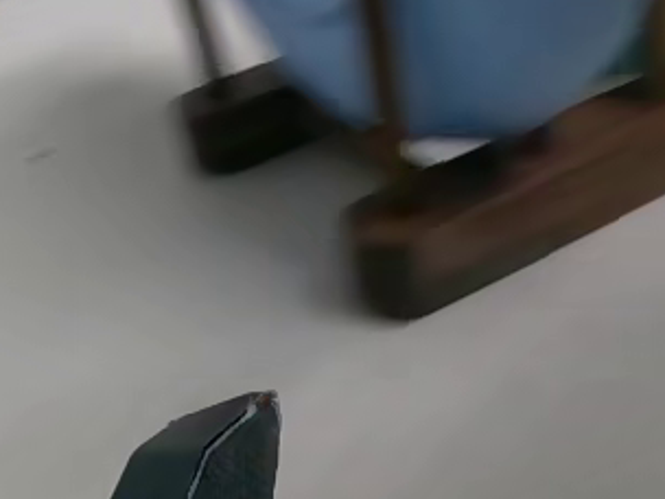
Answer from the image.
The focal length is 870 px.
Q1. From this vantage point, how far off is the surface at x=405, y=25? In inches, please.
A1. 6.7 in

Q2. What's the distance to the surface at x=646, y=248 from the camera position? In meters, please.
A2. 0.192 m

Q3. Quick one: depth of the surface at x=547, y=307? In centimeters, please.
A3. 17.9 cm

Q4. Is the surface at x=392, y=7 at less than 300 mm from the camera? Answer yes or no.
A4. Yes

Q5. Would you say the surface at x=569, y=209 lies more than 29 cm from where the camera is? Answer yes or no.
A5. No

